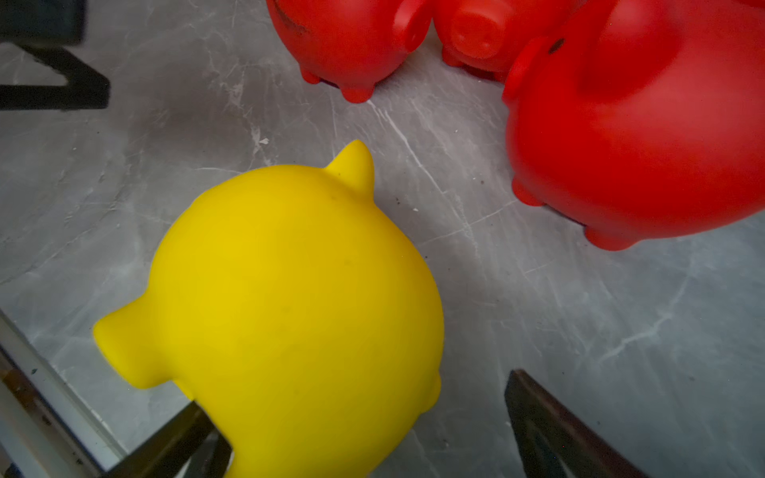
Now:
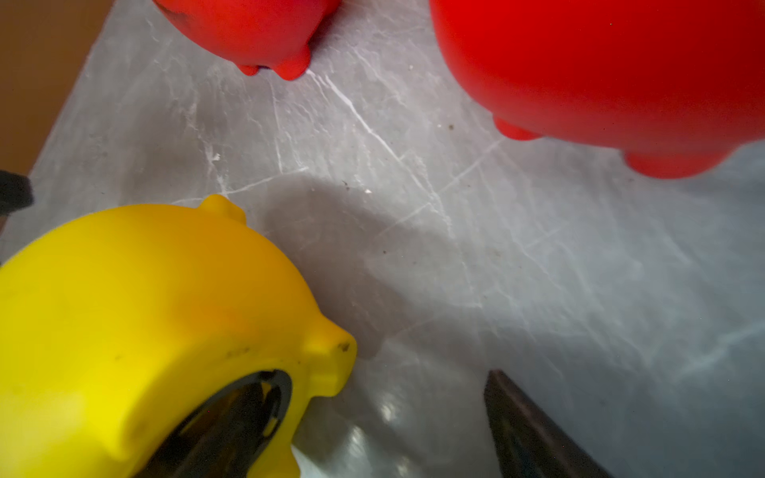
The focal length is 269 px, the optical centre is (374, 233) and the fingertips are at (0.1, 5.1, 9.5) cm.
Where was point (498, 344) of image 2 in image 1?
[503, 332]
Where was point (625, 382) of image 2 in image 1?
[575, 361]
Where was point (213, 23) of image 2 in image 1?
[328, 46]
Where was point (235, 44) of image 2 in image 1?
[333, 65]
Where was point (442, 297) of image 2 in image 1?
[468, 296]
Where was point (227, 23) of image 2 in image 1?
[341, 51]
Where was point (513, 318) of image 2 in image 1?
[514, 316]
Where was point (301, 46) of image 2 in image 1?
[373, 83]
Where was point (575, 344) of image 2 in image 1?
[550, 336]
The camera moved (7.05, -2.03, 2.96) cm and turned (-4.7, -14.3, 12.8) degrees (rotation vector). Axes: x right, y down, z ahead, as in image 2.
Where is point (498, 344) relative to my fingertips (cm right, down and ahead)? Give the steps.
Same point in image 1: (503, 332)
Lens distortion: small
With the camera's turn undone = (503, 332) rotated by (4.7, 14.3, -12.8) degrees = (615, 280)
Disparity in x = 615 − 498 = 117 px
Pixels from centre = 615 − 374 = 241 px
Depth = (focal length × move right − pixels from centre × move ahead) ÷ disparity = (269 × 7.05 − 241 × 2.96) ÷ 117 = (1896.45 − 713.36) ÷ 117 = 1183.09 ÷ 117 = 10.1 cm
Right of the camera ≈ 4.7 cm
Down from the camera ≈ 3.9 cm
Offset = (right, down, depth) − fingertips = (4.7, 3.9, 10.1) − (0.1, 5.1, 9.5) = (4.6, -1.2, 0.6) cm
If I closed now, would that point be between the fingertips? maybe
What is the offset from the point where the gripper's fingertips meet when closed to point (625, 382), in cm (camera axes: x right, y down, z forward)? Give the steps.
Same point in image 1: (575, 361)
Lens distortion: small
With the camera's turn undone = (575, 361) rotated by (4.7, 14.3, -12.8) degrees = (727, 300)
Disparity in x = 727 − 625 = 102 px
Pixels from centre = 727 − 374 = 353 px
Depth = (focal length × move right − pixels from centre × move ahead) ÷ disparity = (269 × 7.05 − 353 × 2.96) ÷ 102 = (1896.45 − 1044.88) ÷ 102 = 851.57 ÷ 102 = 8.3 cm
Right of the camera ≈ 7.8 cm
Down from the camera ≈ 4.3 cm
Offset = (right, down, depth) − fingertips = (7.8, 4.3, 8.3) − (0.1, 5.1, 9.5) = (7.7, -0.8, -1.2) cm
If I closed now, would that point be between the fingertips? no
